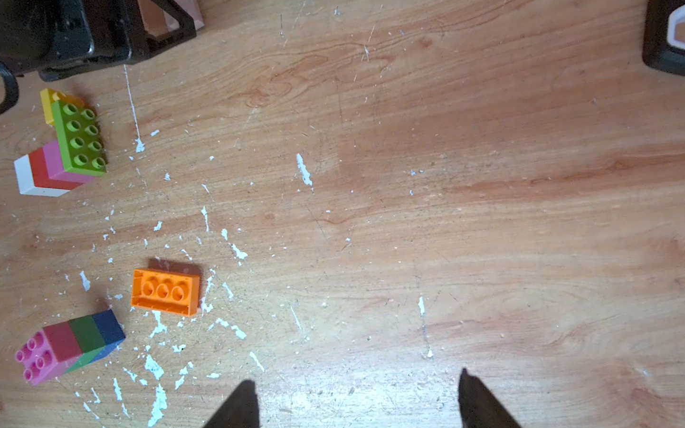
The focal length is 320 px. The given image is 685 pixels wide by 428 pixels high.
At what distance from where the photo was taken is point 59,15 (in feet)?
0.663

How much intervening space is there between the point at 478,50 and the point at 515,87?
0.039 meters

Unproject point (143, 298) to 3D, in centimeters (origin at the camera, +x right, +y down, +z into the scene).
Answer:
(-18.3, 7.2, 30.4)

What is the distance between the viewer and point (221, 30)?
302 millimetres

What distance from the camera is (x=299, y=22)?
0.921 ft

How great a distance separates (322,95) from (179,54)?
0.503 ft

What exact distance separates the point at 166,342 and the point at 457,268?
27.0 centimetres

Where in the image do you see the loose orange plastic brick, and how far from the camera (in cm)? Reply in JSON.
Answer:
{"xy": [165, 290], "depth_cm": 30.1}

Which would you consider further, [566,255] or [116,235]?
[116,235]

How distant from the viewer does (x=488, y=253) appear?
231 millimetres

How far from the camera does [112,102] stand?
335 mm

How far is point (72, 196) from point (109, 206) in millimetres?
51

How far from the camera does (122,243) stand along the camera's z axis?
0.326 metres

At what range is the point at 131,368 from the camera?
1.041 feet

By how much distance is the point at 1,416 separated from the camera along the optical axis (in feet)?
1.188

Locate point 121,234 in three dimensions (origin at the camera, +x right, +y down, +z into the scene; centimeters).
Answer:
(-21.6, 1.9, 32.6)

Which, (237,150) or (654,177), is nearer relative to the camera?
(654,177)
